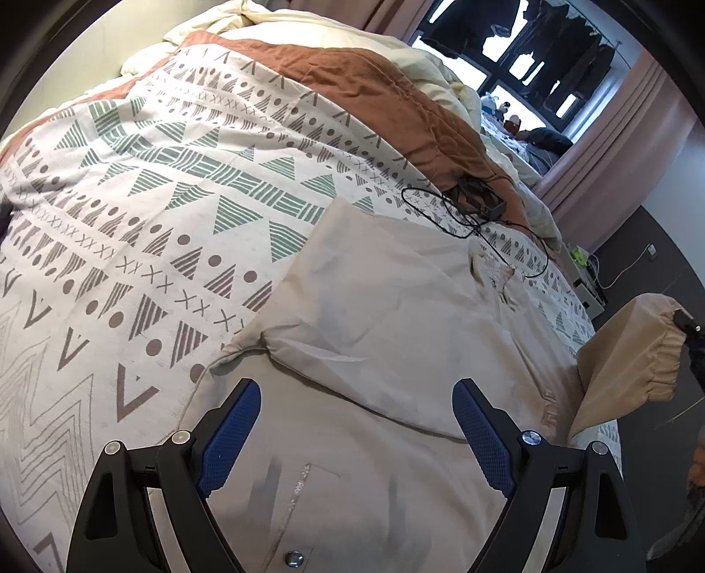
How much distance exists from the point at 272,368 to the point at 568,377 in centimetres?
57.2

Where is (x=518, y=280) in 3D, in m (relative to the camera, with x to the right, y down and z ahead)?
(0.359, -0.058, 0.512)

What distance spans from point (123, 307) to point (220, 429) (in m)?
0.19

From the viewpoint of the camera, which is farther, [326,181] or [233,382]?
[326,181]

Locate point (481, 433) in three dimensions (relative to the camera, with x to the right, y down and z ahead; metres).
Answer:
(0.046, 0.046, 0.083)

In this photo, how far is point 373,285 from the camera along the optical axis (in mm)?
325

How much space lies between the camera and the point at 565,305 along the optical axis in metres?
0.64

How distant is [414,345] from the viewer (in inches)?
11.75

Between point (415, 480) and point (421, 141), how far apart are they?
2.093 ft

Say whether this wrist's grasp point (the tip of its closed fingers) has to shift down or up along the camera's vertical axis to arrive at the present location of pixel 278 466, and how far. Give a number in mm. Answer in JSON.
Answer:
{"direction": "down", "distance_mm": 81}

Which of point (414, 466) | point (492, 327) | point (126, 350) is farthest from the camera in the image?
point (492, 327)

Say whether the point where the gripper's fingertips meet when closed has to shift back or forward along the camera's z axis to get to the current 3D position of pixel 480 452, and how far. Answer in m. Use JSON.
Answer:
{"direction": "back", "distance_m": 0.049}

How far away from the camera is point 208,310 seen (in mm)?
225

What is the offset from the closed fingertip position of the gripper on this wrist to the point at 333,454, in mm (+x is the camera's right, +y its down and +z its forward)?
(-16, 82, 61)

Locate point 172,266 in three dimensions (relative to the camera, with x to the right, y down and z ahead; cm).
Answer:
(-17.9, -4.0, 22.3)

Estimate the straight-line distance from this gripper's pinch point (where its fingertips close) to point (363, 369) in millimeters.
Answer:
124

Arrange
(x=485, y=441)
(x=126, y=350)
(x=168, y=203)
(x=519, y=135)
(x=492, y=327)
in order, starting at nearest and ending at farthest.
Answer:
1. (x=485, y=441)
2. (x=126, y=350)
3. (x=168, y=203)
4. (x=492, y=327)
5. (x=519, y=135)

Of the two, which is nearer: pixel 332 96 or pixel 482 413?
pixel 482 413

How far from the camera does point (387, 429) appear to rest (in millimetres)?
227

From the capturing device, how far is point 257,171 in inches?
14.73

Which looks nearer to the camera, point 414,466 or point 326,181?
point 414,466

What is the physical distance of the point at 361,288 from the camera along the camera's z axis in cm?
31.3

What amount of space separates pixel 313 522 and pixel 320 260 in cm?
26.2

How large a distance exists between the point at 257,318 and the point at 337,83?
0.53 m

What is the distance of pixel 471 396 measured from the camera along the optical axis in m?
0.10

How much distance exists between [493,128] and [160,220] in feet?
6.89

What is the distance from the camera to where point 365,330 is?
0.920 ft
